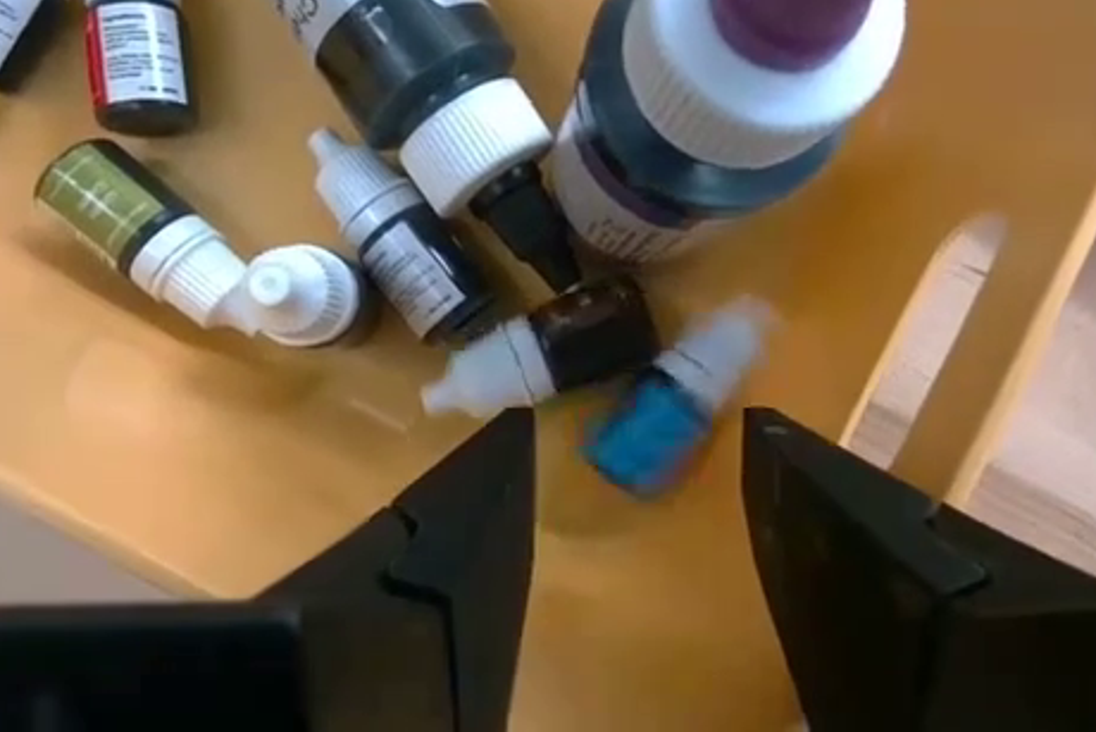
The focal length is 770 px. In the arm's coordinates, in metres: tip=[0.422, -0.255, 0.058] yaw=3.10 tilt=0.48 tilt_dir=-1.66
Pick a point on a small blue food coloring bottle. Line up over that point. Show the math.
Small blue food coloring bottle: pixel (656, 420)
Spot straight below the gripper: (620, 425)
Error right in the image ≈ 0.007 m
Error up in the image ≈ 0.000 m
Image right, in the arm's axes = (cos(yaw), sin(yaw)) = (cos(3.10), sin(3.10)) = (-0.999, 0.042)
Image up, in the arm's axes = (-sin(yaw), cos(yaw)) = (-0.042, -0.999)
Move = error right · image right + error up · image up = 0.007 · (-0.999, 0.042) + 0.000 · (-0.042, -0.999) = (-0.007, 0.000) m
New position = tip + move = (0.422, -0.255) + (-0.007, 0.000) = (0.415, -0.255) m
Length of the move = √((-0.007)² + 0.000²) = 0.007 m
Lined up before moving (within 0.02 m)? 0.007 < 0.02, so yes
